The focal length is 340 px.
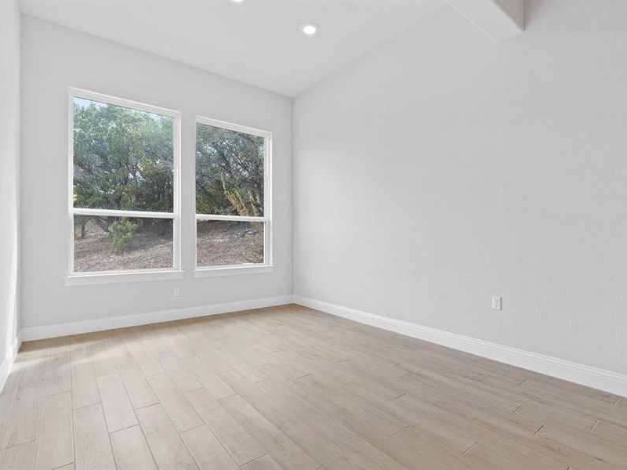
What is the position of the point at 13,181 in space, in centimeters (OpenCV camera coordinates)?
(-244, -44, 276)

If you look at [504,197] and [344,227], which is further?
[344,227]

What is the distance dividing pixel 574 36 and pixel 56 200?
452cm

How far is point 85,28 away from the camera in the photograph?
11.0 ft

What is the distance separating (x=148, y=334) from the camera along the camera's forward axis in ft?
11.2

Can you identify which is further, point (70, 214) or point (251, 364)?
point (70, 214)

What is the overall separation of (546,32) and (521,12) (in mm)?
252

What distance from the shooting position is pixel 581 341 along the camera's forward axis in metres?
2.33

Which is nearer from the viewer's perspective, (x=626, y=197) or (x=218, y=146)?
(x=626, y=197)

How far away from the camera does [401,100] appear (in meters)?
3.53

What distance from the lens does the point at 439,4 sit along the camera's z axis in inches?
120

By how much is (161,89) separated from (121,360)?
2.95 meters

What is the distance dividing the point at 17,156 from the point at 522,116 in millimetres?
4197

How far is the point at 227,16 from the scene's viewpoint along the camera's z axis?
126 inches

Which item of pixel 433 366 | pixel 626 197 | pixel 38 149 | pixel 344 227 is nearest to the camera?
pixel 626 197

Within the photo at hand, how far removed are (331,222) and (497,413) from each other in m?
2.84

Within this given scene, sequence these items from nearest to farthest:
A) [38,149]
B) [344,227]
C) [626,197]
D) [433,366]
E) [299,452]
[299,452]
[626,197]
[433,366]
[38,149]
[344,227]

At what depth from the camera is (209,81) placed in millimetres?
4278

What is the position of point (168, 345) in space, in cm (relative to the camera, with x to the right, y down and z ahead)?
(-131, 100, 306)

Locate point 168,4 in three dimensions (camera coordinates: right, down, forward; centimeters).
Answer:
(-129, -205, 303)

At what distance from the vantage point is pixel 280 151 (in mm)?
4949

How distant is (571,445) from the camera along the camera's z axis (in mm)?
1647

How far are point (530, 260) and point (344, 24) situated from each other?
2727mm
